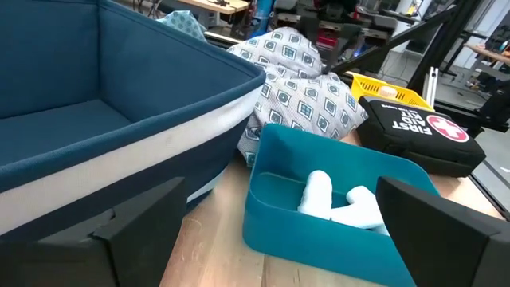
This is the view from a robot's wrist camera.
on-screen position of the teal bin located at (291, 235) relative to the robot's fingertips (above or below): below
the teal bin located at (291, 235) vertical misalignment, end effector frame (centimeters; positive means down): +8.2
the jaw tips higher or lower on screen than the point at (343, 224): higher
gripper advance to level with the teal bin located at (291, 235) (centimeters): 7.3
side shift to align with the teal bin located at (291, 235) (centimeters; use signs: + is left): -1.7
